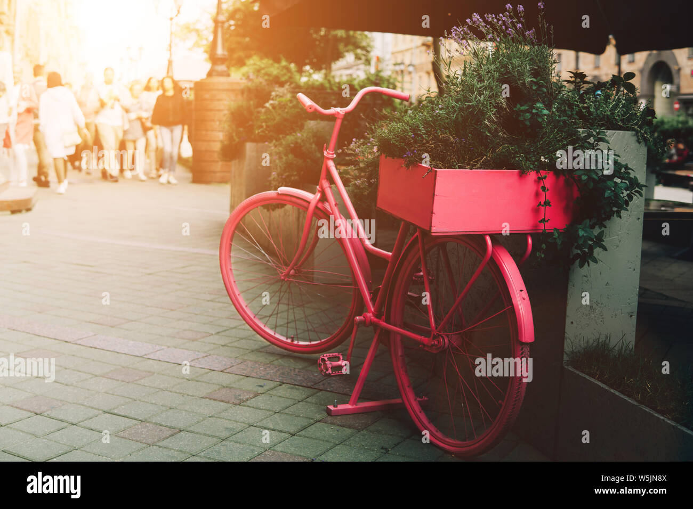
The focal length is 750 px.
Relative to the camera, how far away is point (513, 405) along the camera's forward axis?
9.37ft

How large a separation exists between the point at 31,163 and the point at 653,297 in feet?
63.4

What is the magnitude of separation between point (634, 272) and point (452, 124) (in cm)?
106

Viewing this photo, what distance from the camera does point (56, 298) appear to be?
5980mm

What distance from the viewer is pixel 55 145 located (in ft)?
43.7

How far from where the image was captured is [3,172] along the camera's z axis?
17.2 m

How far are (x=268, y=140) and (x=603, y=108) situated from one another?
5.47 meters

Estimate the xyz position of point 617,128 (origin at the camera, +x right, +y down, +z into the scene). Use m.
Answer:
(1.15, -0.53, 3.18)

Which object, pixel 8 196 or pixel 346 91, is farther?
pixel 8 196

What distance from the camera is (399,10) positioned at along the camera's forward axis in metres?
6.69

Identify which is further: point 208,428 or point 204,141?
point 204,141

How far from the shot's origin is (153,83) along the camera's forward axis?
1711 cm

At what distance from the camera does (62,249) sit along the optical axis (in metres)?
8.12

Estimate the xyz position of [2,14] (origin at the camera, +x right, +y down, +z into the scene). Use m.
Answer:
(-11.13, -7.79, 24.28)

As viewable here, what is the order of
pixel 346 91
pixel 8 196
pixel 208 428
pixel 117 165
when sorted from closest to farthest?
pixel 208 428 < pixel 346 91 < pixel 8 196 < pixel 117 165

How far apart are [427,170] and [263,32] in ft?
123

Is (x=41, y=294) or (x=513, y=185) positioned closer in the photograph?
(x=513, y=185)

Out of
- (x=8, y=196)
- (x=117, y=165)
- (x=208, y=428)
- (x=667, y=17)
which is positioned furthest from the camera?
(x=117, y=165)

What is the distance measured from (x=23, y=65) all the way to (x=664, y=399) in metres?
31.3

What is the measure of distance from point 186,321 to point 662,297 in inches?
146

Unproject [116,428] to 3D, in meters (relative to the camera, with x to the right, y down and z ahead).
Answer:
(-1.07, 0.81, 3.50)
